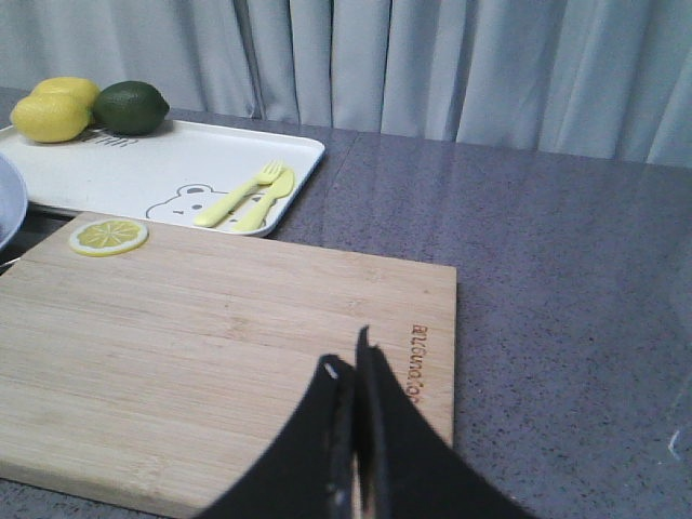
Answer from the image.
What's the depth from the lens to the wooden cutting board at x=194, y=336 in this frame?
It's 34.2 cm away.
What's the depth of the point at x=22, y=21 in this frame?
It's 78.9 cm away.
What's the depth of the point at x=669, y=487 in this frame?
It's 28.7 cm away.
